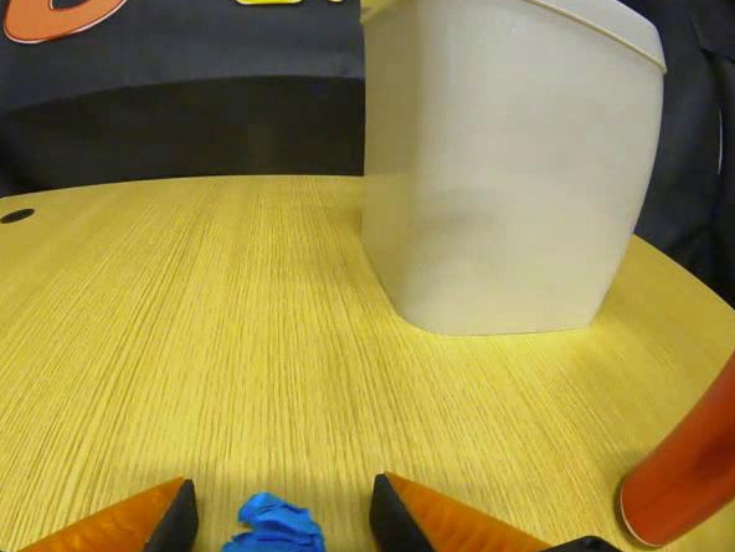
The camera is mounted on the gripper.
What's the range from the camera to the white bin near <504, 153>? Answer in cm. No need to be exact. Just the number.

20

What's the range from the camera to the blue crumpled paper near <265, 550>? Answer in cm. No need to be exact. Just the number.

10

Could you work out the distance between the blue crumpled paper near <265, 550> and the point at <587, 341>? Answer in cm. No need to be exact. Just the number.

27

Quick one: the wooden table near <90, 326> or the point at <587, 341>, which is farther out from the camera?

point at <587, 341>

